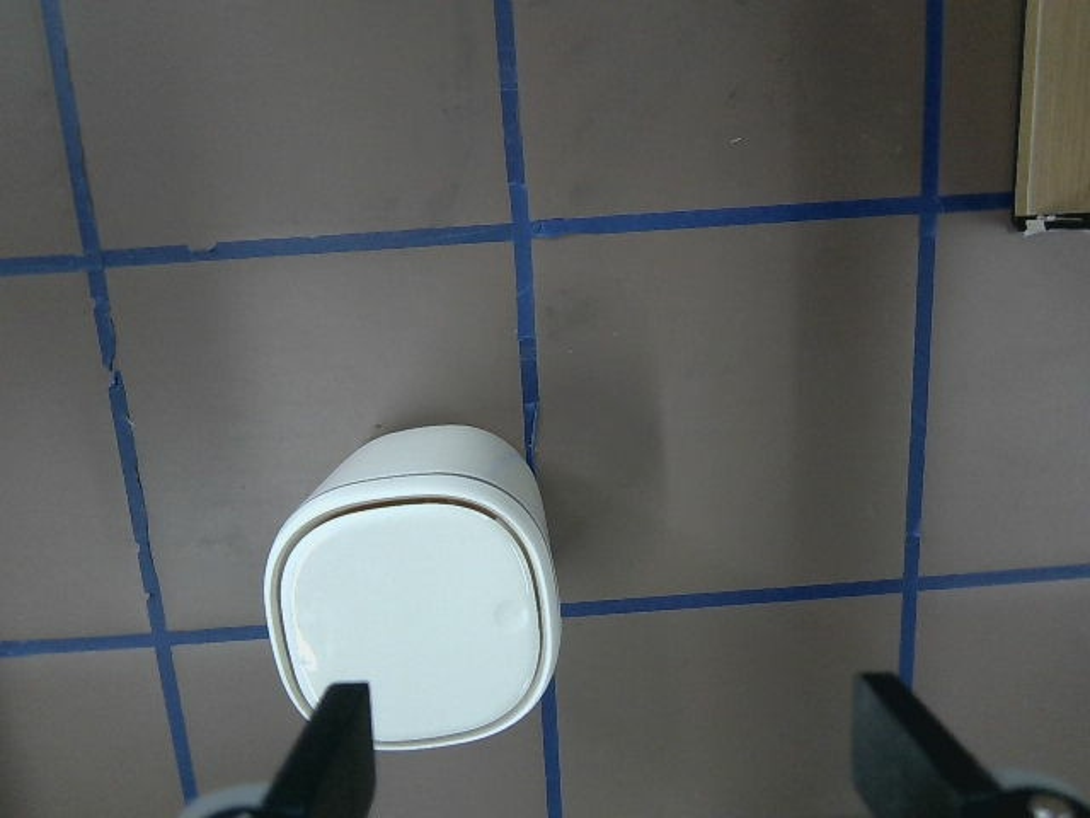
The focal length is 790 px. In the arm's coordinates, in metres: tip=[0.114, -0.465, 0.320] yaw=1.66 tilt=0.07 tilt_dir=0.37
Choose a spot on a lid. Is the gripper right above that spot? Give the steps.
Lid: at (406, 597)
Going straight down, the gripper lands at: (559, 421)
Error right in the image ≈ -0.072 m
Error up in the image ≈ -0.051 m
Image right, in the arm's axes = (cos(yaw), sin(yaw)) = (cos(1.66), sin(1.66)) = (-0.089, 0.996)
Image up, in the arm's axes = (-sin(yaw), cos(yaw)) = (-0.996, -0.089)
Move = error right × image right + error up × image up = -0.072 × (-0.089, 0.996) + (-0.051) × (-0.996, -0.089) = (0.057, -0.067) m
New position = tip + move = (0.114, -0.465) + (0.057, -0.067) = (0.171, -0.532) m
Length of the move = √(0.057² + (-0.067)²) = 0.088 m
Lined up (within 0.02 m)? 0.088 ≥ 0.02, so no
